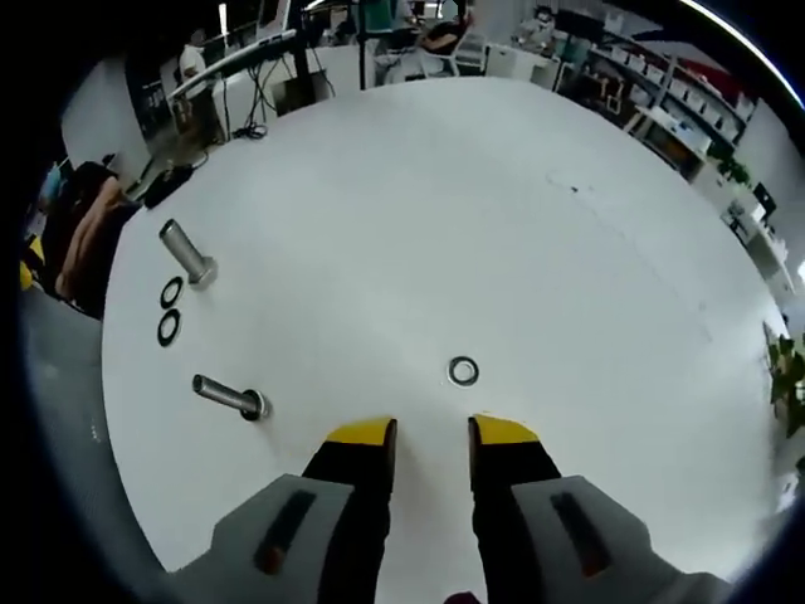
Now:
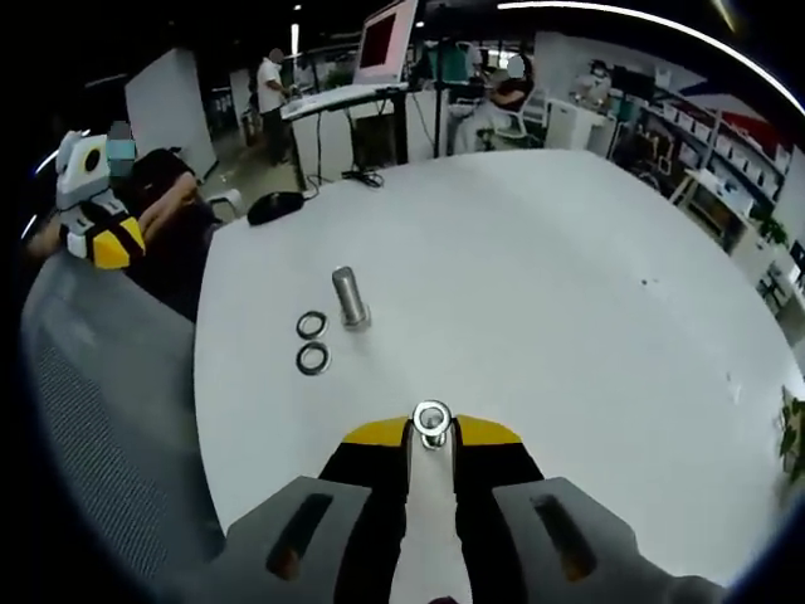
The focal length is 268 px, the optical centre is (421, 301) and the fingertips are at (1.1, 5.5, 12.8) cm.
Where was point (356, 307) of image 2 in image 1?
[196, 262]
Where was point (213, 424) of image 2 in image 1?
[114, 414]
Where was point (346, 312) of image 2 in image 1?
[187, 269]
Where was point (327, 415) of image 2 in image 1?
[178, 385]
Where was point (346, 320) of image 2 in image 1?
[190, 278]
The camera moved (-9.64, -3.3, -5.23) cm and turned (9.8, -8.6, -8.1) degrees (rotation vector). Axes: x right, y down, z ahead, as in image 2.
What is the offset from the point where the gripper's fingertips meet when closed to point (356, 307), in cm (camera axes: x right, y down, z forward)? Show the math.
Same point in image 1: (196, 262)
Lens distortion: too large to triangulate
Depth by eye ≈ 23.9 cm
Right of the camera = (x − centre x) × depth / focal length = (356 − 421) × 23.9 / 268 = -5.8 cm
Down from the camera = (y − centre y) × depth / focal length = (307 − 301) × 23.9 / 268 = 0.5 cm
Offset = (right, down, depth) − fingertips = (-5.8, 0.5, 23.9) − (1.1, 5.5, 12.8) = (-6.9, -5.0, 11.1) cm
Between the fingers? no
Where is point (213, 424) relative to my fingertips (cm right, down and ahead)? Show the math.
Same point in image 1: (114, 414)
Lens distortion: too large to triangulate
Depth by eye ≈ 18.3 cm
Right of the camera ≈ -20.7 cm
Down from the camera ≈ 12.3 cm
Offset = (right, down, depth) − fingertips = (-20.7, 12.3, 18.3) − (1.1, 5.5, 12.8) = (-21.8, 6.8, 5.5) cm
Between the fingers? no
